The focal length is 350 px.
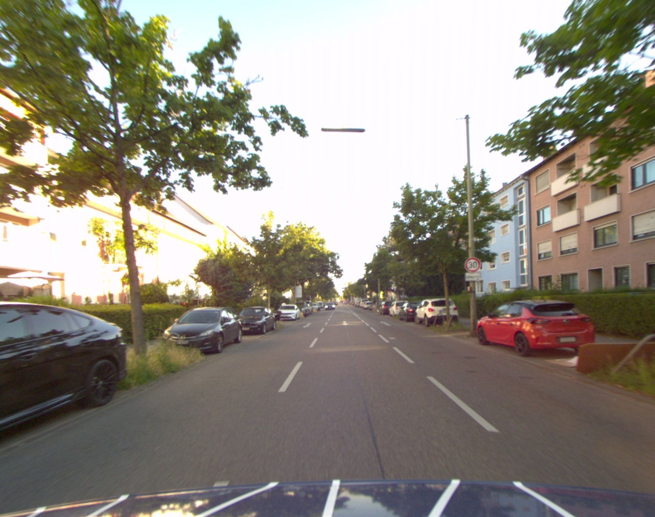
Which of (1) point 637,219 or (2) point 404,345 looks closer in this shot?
(2) point 404,345

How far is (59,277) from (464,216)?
23.2 metres

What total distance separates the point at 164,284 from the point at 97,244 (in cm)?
819

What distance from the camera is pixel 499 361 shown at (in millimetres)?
8892

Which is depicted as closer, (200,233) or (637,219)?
(637,219)

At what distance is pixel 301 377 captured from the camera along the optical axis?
7.50 m

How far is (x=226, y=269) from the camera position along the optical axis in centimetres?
2768

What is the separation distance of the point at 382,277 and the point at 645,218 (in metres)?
26.2

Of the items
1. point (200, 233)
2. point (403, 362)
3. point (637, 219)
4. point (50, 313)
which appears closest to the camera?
point (403, 362)

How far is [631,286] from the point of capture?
56.5ft

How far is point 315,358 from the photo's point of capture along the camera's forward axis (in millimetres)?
10019

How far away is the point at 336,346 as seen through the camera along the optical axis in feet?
41.3

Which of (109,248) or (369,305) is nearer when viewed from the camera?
(109,248)

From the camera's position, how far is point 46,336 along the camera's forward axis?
209 inches

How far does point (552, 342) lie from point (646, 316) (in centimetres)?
445

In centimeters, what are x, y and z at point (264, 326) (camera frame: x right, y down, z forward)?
(-323, 353, 1794)

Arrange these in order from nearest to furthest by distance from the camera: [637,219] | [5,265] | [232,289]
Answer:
1. [5,265]
2. [637,219]
3. [232,289]

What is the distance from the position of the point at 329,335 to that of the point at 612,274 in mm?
18189

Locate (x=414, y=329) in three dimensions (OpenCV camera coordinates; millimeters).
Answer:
(4905, 4004, 19344)

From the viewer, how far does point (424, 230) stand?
16.2 metres

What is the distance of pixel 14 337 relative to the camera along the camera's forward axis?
4416 millimetres

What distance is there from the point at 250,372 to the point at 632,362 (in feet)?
25.2

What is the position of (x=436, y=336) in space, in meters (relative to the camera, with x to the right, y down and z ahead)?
(4.89, 3.51, 15.29)
